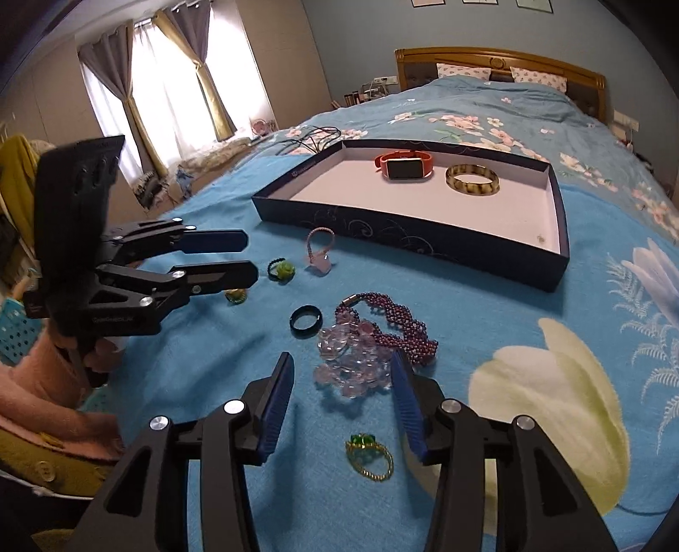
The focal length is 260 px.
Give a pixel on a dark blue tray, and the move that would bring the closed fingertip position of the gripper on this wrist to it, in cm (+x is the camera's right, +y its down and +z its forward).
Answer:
(416, 244), offset (5.4, -7.3, 5.5)

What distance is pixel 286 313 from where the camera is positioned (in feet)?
0.590

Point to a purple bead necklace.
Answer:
(395,322)

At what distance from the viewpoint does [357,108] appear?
1115 mm

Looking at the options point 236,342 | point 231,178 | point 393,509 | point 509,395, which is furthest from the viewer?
point 231,178

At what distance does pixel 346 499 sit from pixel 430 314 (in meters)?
0.114

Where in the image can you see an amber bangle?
(472, 180)

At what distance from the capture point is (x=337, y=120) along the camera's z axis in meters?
1.040

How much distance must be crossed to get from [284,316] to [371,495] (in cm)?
12.7

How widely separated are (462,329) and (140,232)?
0.244m

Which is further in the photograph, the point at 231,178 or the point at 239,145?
the point at 239,145

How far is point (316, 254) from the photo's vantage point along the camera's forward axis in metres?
0.209

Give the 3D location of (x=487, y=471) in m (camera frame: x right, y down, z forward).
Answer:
(0.066, 0.081, 0.084)

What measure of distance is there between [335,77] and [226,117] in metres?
1.253

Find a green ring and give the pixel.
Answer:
(280, 269)

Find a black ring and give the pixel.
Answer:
[304,321]

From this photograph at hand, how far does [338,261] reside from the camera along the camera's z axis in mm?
205

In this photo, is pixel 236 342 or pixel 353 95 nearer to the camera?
pixel 236 342

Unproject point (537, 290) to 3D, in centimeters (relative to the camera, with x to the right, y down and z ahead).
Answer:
(13.3, -0.3, 14.1)

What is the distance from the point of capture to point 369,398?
0.126 m

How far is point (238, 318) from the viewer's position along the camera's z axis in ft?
0.611

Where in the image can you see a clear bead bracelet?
(353, 360)

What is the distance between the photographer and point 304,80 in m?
2.021
